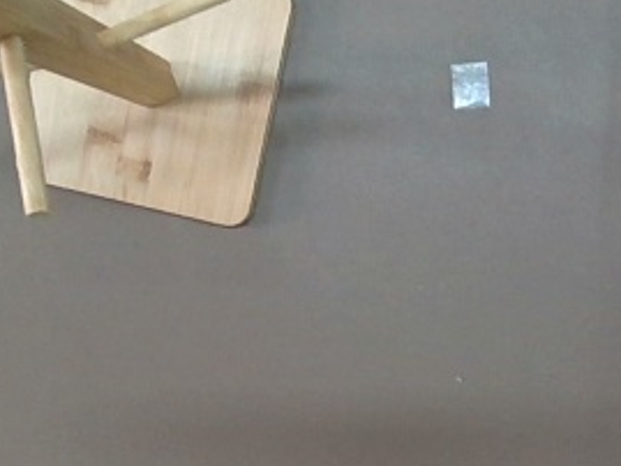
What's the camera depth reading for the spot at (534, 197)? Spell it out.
Fifty-nine centimetres.

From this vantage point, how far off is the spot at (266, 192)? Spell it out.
Sixty-two centimetres.

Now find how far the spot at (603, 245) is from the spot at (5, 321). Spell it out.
Forty-two centimetres.

